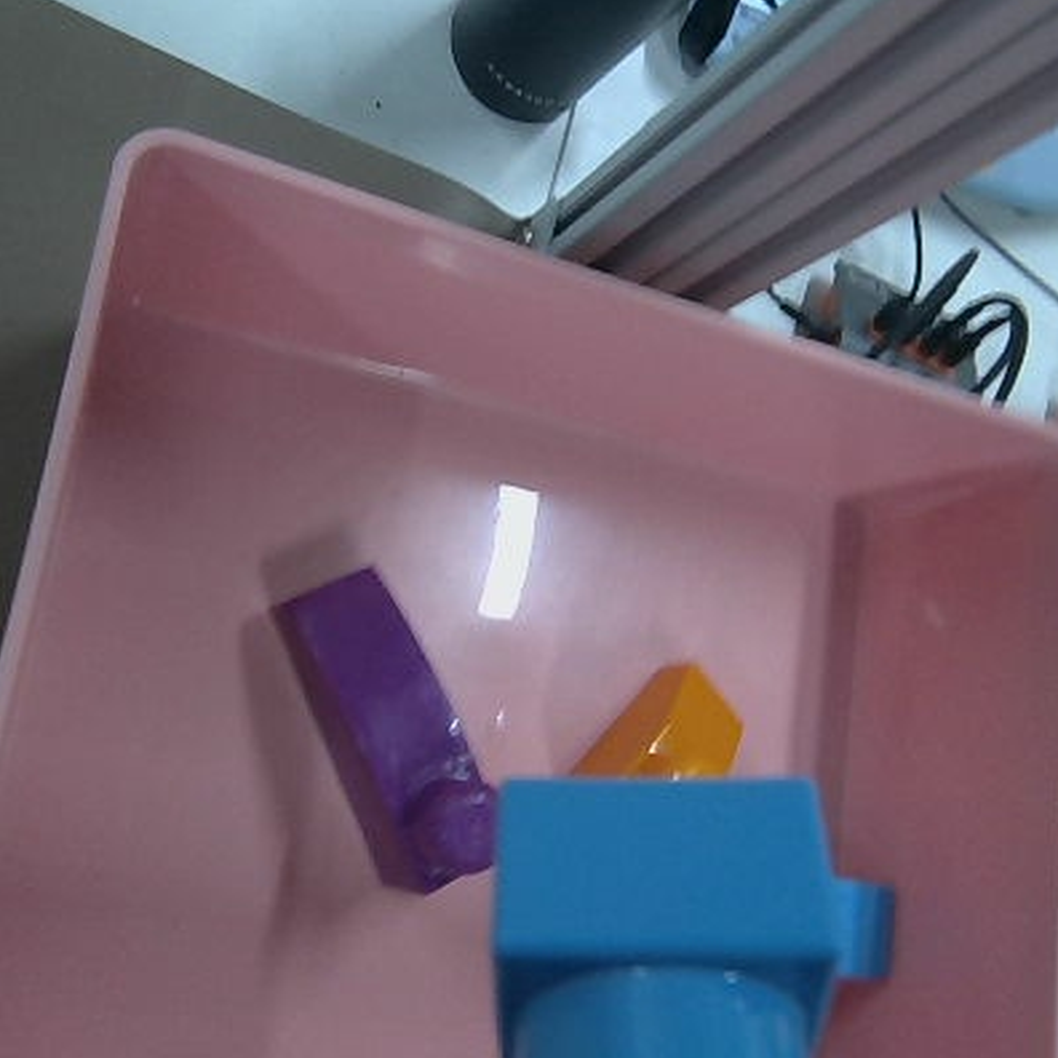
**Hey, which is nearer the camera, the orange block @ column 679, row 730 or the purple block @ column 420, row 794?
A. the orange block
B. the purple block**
B

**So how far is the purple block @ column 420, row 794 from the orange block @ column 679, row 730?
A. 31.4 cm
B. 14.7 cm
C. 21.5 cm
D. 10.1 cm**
D

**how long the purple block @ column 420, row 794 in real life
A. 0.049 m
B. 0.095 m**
B

